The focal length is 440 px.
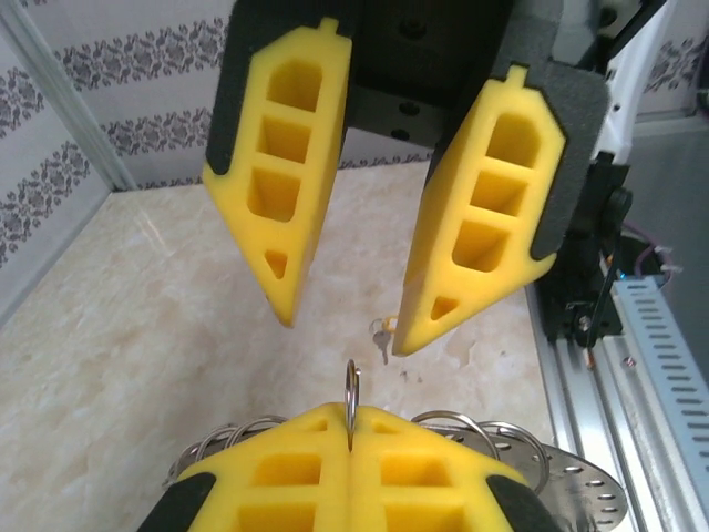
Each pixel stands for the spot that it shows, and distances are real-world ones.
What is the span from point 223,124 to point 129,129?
0.847m

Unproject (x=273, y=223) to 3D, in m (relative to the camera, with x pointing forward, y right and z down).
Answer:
(0.094, -0.016, -0.010)

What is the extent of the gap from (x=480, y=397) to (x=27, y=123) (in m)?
0.807

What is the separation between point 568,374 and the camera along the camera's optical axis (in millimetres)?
402

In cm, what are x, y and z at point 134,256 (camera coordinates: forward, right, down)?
(67.2, -32.9, -2.0)

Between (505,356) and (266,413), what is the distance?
24.4cm

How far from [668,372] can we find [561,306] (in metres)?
0.105

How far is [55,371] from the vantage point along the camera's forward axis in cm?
53.1

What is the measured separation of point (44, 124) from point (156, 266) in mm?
359

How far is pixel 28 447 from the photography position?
1.517 ft

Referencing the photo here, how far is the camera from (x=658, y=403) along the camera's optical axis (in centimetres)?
36.6

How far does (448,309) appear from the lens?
0.316 ft

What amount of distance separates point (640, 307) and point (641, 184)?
0.211 meters

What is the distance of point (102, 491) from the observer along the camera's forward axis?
41.1 centimetres

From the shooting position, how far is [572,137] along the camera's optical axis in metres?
0.091

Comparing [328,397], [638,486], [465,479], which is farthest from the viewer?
[328,397]

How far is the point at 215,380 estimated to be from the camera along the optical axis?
0.476m

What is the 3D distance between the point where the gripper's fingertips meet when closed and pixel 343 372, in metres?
0.365

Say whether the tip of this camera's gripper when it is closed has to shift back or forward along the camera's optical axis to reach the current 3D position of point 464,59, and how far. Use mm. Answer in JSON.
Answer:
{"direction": "forward", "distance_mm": 20}

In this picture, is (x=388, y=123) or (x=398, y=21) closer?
(x=398, y=21)

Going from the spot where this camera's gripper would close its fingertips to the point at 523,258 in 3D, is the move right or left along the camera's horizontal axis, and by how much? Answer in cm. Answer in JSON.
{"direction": "right", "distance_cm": 3.7}

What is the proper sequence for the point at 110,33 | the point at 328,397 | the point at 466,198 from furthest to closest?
the point at 110,33
the point at 328,397
the point at 466,198

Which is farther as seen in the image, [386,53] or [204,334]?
[204,334]

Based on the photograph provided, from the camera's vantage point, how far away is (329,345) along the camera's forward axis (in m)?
0.479

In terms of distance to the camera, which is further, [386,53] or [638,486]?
[638,486]

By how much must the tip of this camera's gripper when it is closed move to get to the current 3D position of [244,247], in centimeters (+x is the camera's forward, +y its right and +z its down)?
(0.0, -2.3, -3.9)

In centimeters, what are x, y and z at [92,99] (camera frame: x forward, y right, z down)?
(77.5, -45.8, -30.6)
